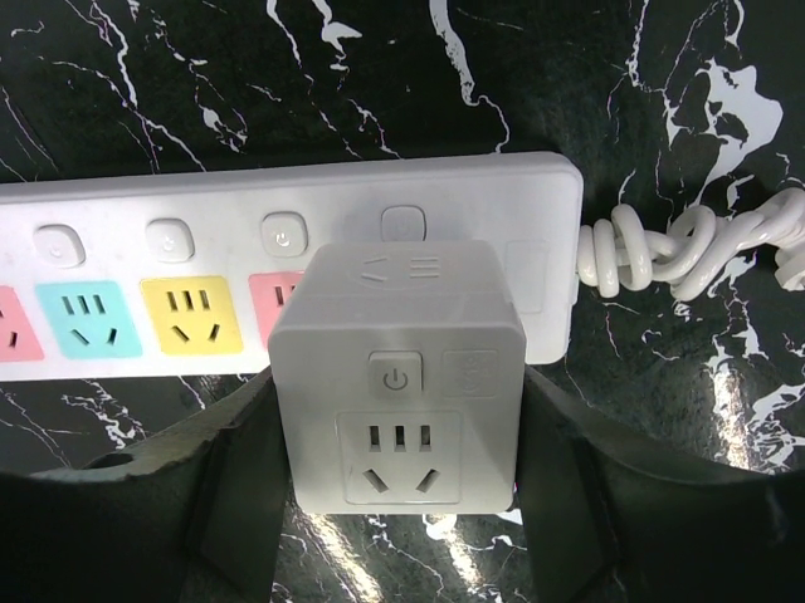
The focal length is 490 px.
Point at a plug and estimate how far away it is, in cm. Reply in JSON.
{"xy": [398, 339], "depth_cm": 11.1}
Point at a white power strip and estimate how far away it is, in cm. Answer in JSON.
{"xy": [93, 250], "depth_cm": 17.8}
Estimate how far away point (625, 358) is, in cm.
22.6
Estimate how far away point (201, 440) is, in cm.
8.6
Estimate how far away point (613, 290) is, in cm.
18.0
